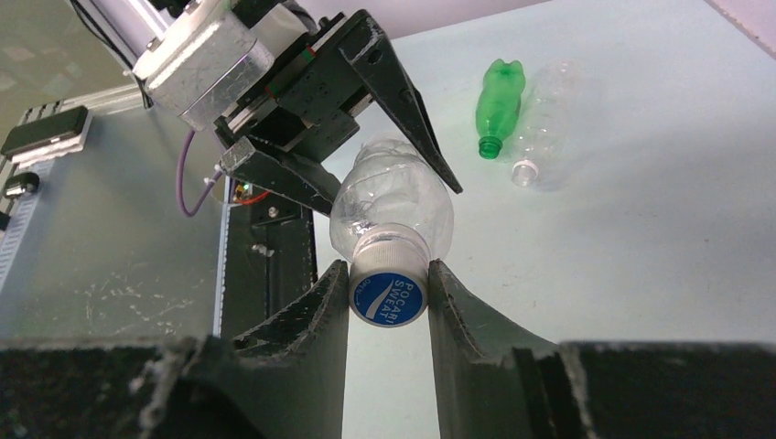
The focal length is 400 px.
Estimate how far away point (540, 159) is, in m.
0.517
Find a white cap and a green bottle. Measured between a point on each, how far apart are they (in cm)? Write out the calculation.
White cap: at (389, 269), depth ≈ 13.0 cm
Green bottle: at (505, 77), depth ≈ 56.0 cm
Offset across the image ≈ 27.4 cm
Depth offset = 56.0 − 13.0 = 43.0 cm
Total distance = √(offset across the image² + depth offset²) = √(27.4² + 43.0²) = 51.0 cm
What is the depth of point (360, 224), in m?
0.179
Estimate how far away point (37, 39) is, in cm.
71.7
